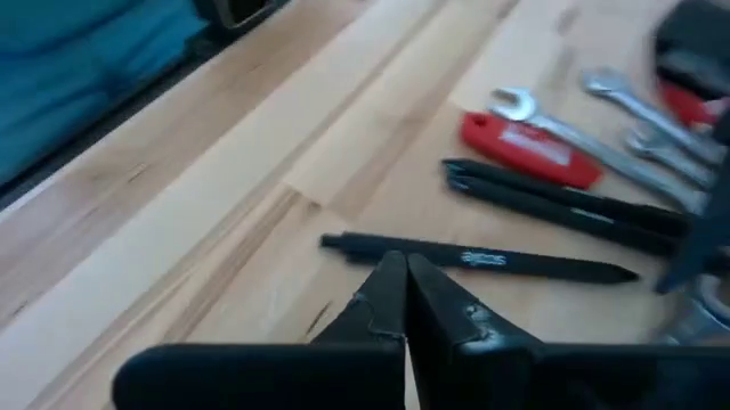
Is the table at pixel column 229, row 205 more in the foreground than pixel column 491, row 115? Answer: Yes.
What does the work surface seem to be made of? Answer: Light-coloured wood
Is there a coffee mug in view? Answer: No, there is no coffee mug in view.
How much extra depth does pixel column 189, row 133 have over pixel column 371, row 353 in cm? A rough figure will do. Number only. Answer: 17
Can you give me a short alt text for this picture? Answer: Black pens and metal wrenches lie on a light wooden surface in front of a dark gripper.
